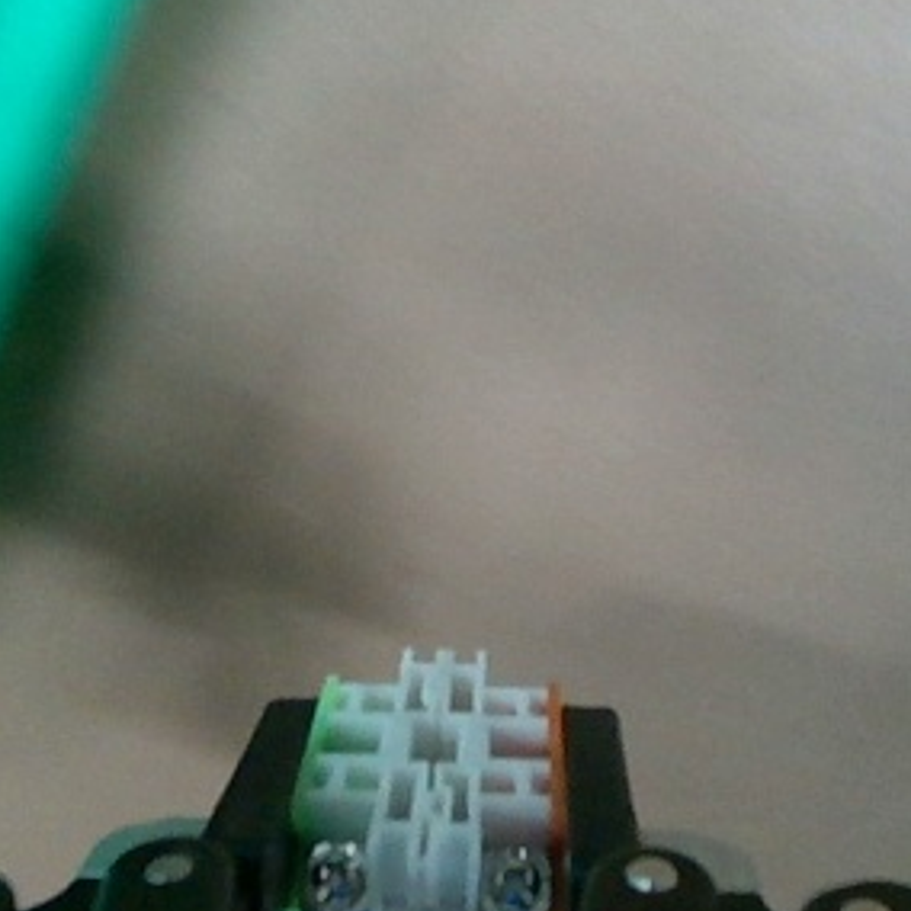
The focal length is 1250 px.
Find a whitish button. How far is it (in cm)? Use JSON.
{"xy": [434, 806], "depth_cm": 13.3}
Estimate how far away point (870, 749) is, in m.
0.229
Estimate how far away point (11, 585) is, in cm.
21.2
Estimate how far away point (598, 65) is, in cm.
18.5
